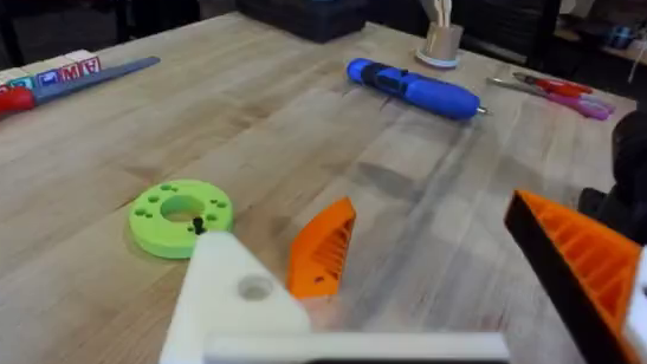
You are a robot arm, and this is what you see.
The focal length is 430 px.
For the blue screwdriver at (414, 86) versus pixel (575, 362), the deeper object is the blue screwdriver at (414, 86).
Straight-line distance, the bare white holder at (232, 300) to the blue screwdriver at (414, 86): 22.7 in.
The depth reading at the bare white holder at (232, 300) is 4.1 in.
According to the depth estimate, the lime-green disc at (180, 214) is 15.6 in from the camera.
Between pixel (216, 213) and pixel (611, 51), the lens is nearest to pixel (216, 213).
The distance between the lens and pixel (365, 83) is 26.7 in.
